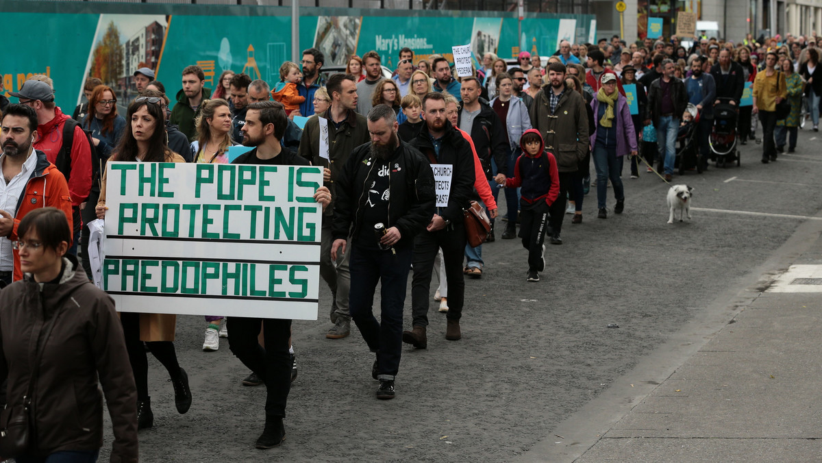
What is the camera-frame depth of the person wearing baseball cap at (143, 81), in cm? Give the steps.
Edges: (141, 67), (141, 92)
Real span parallel to the image plane ≈ 27.6 cm
Span in the image = 92 − 67 = 25 px
Focal length ≈ 1040 px
Depth = focal length × real span / span in the image = 1040 × 27.6 / 25 = 1148.2 cm
